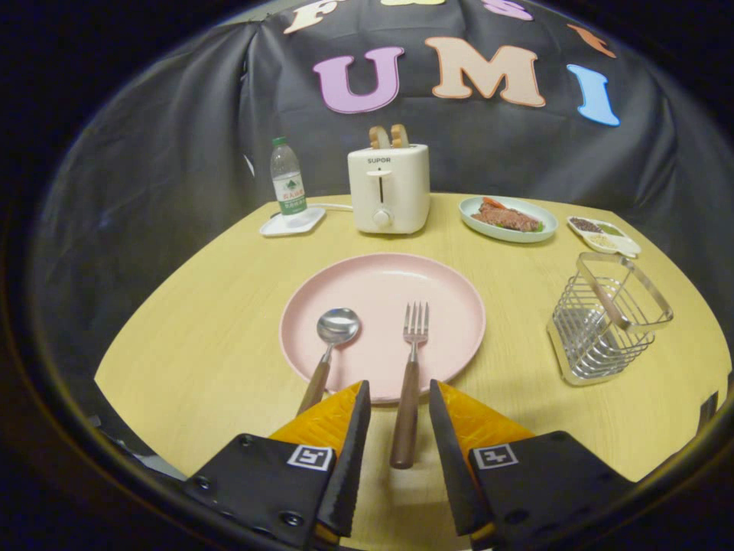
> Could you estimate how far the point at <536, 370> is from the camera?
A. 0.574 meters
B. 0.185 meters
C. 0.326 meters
B
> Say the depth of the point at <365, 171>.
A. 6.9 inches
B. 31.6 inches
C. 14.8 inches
C
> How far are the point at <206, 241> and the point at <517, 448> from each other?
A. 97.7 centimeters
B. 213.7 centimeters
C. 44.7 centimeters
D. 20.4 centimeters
A
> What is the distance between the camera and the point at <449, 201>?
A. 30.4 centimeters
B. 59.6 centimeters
B
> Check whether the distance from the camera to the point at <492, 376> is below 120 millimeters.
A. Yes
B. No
B
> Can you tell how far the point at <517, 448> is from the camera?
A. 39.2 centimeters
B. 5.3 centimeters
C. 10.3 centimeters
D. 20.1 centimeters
B
